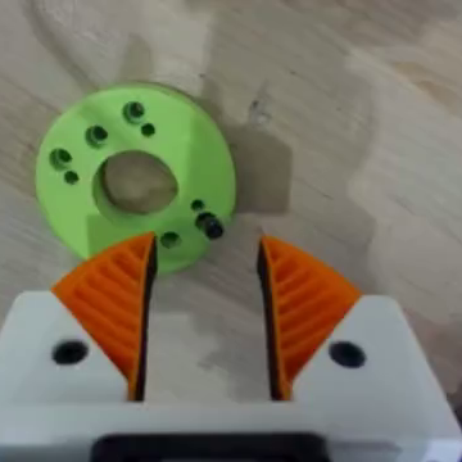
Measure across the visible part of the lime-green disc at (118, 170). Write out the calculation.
True span ≈ 8.8 cm
Edges: (39, 155), (234, 193)
Apparent span = sqrt((234 - 39)^2 + (193 - 155)^2) = 199 px
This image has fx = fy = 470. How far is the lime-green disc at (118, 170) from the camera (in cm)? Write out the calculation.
Distance from the camera = focal length * true span / apparent span = 470 * 8.8 / 199 = 20.8 cm
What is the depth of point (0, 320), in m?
0.266
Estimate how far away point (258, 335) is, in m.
0.266
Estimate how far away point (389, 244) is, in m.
0.242
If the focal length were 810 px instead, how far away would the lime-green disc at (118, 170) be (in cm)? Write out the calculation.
Distance from the camera = focal length * true span / apparent span = 810 * 8.8 / 199 = 35.8 cm
